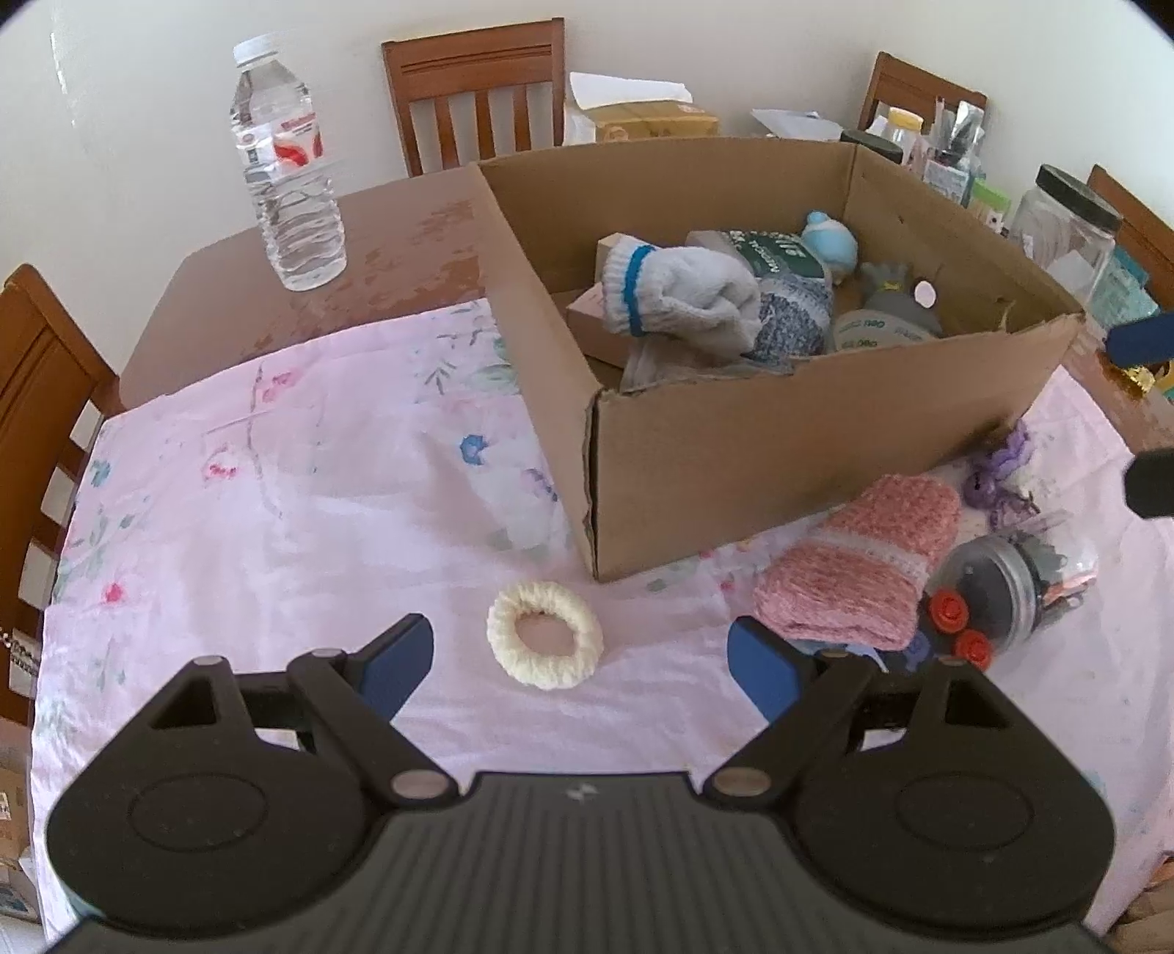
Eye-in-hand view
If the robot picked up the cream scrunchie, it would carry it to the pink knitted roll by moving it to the right in the frame.
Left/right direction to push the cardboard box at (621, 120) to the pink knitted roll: right.
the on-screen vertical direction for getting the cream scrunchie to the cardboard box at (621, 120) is up
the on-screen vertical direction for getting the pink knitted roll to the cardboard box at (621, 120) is up
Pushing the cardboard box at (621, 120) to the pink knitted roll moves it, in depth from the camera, closer
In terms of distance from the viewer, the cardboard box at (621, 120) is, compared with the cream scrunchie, farther.
